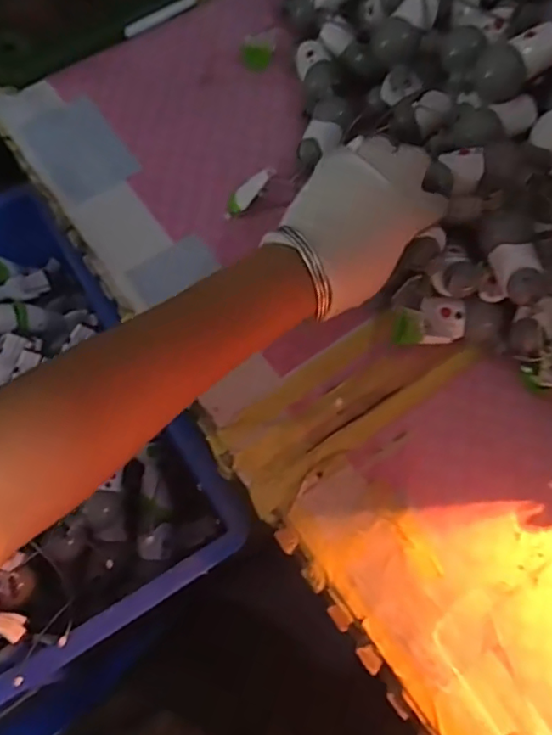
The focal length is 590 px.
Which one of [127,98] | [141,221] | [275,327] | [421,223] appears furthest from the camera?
[127,98]

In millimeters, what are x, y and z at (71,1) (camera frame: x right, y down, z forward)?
(-192, -345, 554)

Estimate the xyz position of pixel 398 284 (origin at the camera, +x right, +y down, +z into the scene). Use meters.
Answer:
(0.095, -0.064, 0.453)

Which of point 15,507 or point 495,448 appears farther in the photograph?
point 495,448

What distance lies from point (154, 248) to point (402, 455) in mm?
259

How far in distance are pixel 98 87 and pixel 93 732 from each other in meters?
0.557

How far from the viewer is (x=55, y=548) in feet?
1.545

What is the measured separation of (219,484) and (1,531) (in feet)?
0.620

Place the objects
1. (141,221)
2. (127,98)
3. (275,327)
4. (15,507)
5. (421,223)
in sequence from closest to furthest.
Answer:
(15,507) → (275,327) → (421,223) → (141,221) → (127,98)

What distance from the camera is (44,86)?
0.558 metres

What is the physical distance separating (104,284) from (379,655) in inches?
13.50

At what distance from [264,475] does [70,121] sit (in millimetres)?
373

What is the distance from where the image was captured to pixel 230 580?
548 mm

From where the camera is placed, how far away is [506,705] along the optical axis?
1.156ft

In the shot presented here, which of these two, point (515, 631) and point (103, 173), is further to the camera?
point (103, 173)

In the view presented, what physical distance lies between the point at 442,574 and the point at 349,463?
3.64 inches

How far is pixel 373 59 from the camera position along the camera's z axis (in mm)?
488

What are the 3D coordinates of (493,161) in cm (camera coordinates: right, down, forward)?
(15.2, -14.4, 41.0)

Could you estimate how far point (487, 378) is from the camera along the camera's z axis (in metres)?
0.426

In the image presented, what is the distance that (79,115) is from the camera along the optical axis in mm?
543

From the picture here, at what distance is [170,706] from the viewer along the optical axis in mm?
454

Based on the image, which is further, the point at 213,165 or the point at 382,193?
the point at 213,165

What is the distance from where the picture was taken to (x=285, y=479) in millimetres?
411
